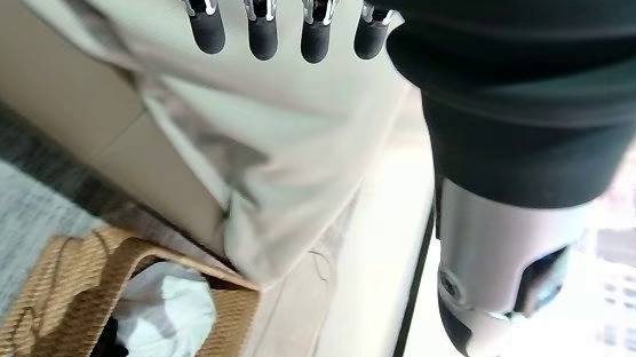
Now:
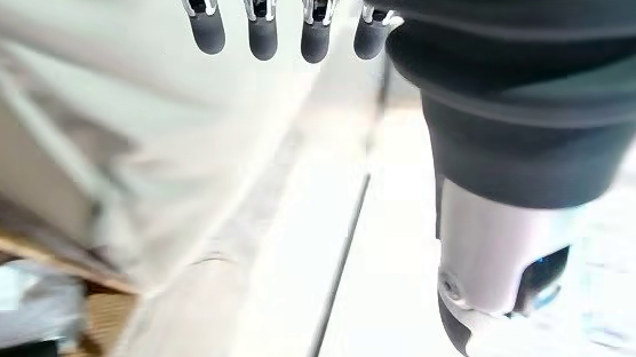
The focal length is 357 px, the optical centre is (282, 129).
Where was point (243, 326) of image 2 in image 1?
[334, 319]
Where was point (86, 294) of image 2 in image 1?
[214, 290]
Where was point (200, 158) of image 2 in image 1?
[319, 165]
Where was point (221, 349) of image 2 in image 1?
[316, 341]
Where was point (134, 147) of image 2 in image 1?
[263, 158]
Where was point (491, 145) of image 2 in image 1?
on the gripper
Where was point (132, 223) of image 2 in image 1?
[255, 227]
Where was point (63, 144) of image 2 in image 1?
[198, 159]
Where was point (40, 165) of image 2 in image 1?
[181, 178]
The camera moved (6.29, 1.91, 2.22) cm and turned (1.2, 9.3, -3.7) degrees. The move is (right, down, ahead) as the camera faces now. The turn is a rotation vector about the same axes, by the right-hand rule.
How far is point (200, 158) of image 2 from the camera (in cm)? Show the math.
Match in image 1: (319, 165)
Lens distortion: small
Without the rotation = (319, 165) rotated by (-1.2, -9.3, 3.7) degrees = (258, 173)
Disparity in x = 258 - 200 = 58 px
Pixels from centre = 258 - 282 = -24 px
Depth = (focal length * move right - pixels from centre * move ahead) / disparity = (357 * 6.29 - (-24) * 2.22) / 58 = (2245.53 - (-53.28)) / 58 = 2298.81 / 58 = 39.6 cm
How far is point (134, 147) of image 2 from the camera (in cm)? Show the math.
Match in image 1: (263, 158)
Lens distortion: small
Without the rotation = (263, 158) rotated by (-1.2, -9.3, 3.7) degrees = (202, 163)
Disparity in x = 202 - 134 = 68 px
Pixels from centre = 202 - 282 = -80 px
Depth = (focal length * move right - pixels from centre * move ahead) / disparity = (357 * 6.29 - (-80) * 2.22) / 68 = (2245.53 - (-177.6)) / 68 = 2423.13 / 68 = 35.6 cm
